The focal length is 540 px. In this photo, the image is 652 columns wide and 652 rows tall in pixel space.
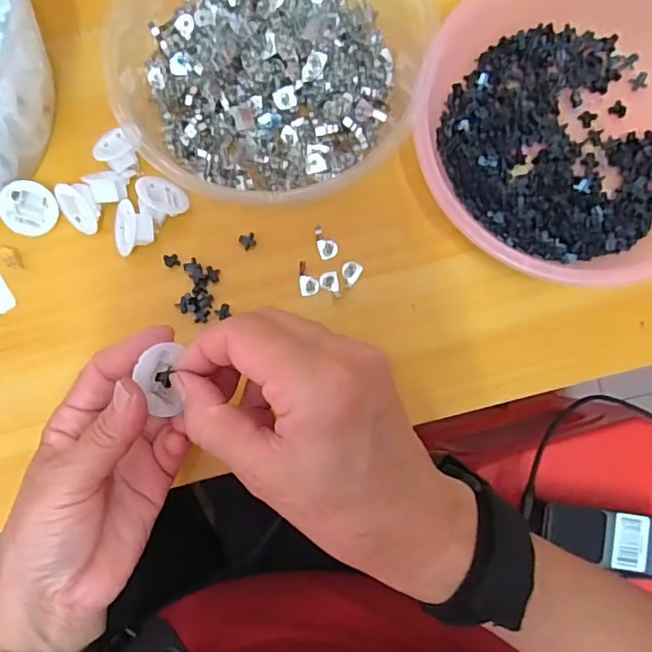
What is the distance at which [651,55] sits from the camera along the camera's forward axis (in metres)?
0.378

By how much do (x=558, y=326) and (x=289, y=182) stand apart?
0.621ft

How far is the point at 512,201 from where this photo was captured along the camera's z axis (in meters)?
0.352

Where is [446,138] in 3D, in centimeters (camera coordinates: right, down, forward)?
(7.0, -11.2, 35.0)

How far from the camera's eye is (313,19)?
35.6 centimetres

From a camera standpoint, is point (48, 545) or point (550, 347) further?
point (550, 347)

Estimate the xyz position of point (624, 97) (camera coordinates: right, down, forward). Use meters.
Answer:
(0.183, -0.141, 0.380)

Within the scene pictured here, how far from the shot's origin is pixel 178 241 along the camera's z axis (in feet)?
1.083

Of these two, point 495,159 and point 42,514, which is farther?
point 495,159

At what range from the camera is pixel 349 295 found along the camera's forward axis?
345 millimetres

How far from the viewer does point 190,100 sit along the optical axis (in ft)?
1.088

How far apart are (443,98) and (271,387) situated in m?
0.245

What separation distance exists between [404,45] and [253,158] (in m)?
0.120

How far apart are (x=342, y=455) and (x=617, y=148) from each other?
0.296m

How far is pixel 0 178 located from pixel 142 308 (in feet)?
0.371

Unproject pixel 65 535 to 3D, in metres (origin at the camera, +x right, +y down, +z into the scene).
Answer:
(-0.112, 0.090, 0.210)

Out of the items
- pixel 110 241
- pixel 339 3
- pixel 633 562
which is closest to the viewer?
pixel 110 241

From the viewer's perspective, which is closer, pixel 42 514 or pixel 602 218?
pixel 42 514

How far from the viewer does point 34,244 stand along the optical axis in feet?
1.056

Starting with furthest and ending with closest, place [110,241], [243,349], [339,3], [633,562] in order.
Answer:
1. [633,562]
2. [339,3]
3. [110,241]
4. [243,349]

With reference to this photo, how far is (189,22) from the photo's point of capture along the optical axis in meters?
0.338

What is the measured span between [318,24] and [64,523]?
12.79 inches

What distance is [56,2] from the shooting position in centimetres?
35.1
